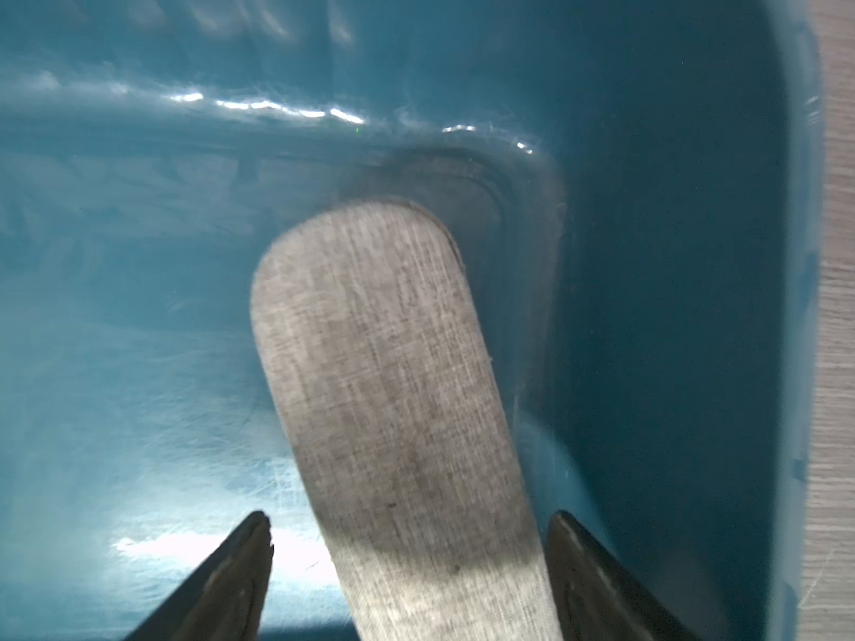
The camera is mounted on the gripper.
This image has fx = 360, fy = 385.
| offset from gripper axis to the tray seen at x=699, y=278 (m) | right by 0.058 / up by 0.062 |
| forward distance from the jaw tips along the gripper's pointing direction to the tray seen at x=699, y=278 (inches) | 0.4 |
